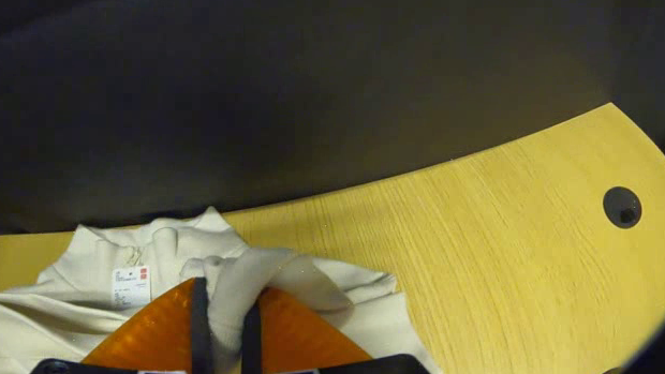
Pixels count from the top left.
**Can you tell me whether the surface at (131, 263) or the surface at (45, 191) is closer to the camera?**
The surface at (45, 191).

**The surface at (262, 106) and the surface at (99, 228): which of them is farther from the lens?**
The surface at (99, 228).

**Find the depth of the surface at (255, 175). (Unit: metres)**
0.253m.

**For this image, is the surface at (411, 255) less than 0.14m away from the camera?**
No.

**how far is it the surface at (262, 106) to the surface at (99, 228)
(Unit: metres)**
0.233m.

